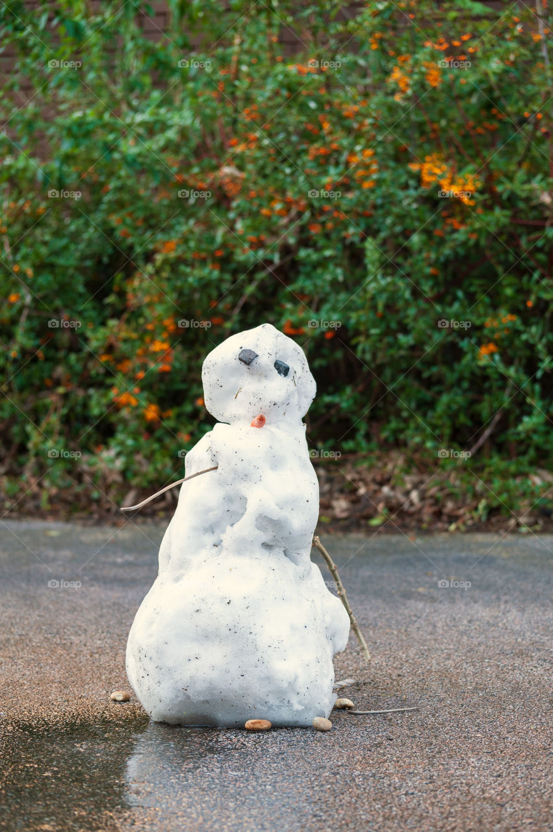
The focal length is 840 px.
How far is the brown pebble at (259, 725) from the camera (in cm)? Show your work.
Edges: (244, 725), (272, 725)
Real size: about 8.7 cm
Apparent size = 272 - 244 = 28 px
Depth = focal length * real size / apparent size = 840 * 8.7 / 28 = 261.0 cm
